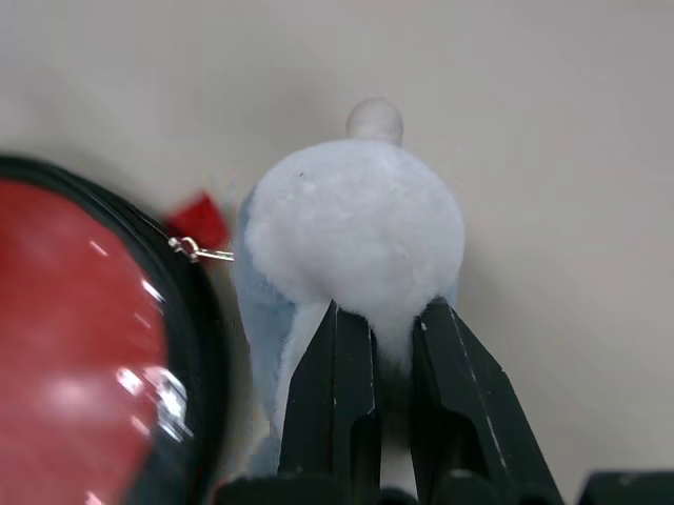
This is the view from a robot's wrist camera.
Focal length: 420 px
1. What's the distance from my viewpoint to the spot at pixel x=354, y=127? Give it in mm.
About 97 mm
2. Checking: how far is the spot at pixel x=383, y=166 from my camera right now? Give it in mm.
About 82 mm
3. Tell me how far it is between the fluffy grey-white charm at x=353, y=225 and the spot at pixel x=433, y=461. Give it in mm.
About 42 mm
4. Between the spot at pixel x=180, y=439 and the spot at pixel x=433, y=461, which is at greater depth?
The spot at pixel x=180, y=439
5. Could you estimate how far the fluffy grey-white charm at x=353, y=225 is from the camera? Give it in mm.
About 78 mm
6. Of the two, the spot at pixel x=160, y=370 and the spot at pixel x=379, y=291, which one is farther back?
The spot at pixel x=160, y=370
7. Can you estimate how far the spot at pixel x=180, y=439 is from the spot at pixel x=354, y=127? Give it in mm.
About 114 mm
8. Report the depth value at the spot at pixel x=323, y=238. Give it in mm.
About 79 mm
